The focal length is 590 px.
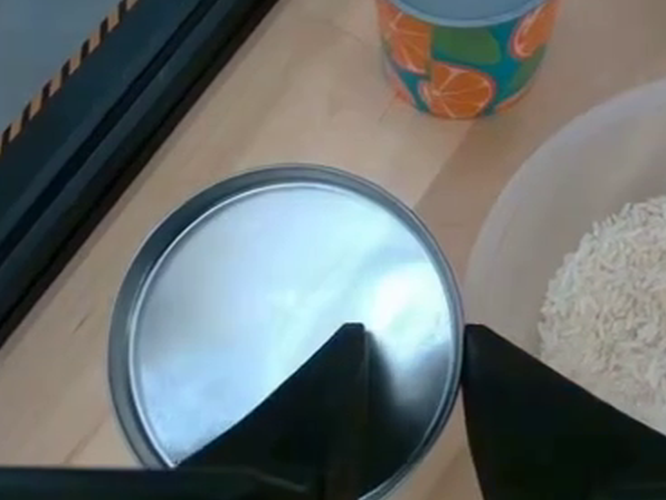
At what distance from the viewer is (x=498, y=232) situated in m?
0.165

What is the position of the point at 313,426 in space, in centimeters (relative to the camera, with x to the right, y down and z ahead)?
(-0.2, 2.0, 6.7)

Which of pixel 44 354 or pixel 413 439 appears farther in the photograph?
pixel 44 354

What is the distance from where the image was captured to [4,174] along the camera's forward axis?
21.7 centimetres

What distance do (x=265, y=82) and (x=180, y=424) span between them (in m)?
0.159

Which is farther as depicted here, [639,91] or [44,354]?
[44,354]

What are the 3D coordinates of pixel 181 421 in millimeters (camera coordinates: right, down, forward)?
(-26, 30, 104)

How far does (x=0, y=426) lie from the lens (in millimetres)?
210

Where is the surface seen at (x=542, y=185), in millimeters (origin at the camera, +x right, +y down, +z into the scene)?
(62, -19, 171)

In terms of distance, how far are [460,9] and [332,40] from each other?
0.237 ft

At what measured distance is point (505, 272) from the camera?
0.560 ft

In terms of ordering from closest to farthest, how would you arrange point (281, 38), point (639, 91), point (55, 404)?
point (639, 91), point (55, 404), point (281, 38)

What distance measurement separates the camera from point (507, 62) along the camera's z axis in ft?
0.605

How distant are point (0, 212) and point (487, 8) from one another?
179 mm

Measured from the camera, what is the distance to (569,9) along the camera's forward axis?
218mm

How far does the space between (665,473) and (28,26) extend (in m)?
1.291

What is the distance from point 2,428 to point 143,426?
5.43 inches

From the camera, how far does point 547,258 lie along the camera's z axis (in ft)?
0.600

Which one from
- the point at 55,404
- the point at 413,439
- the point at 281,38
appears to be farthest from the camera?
the point at 281,38

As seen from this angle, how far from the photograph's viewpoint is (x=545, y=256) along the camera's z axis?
183 millimetres

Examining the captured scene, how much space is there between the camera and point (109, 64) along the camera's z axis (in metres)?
0.223

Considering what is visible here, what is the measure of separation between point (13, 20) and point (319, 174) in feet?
4.088
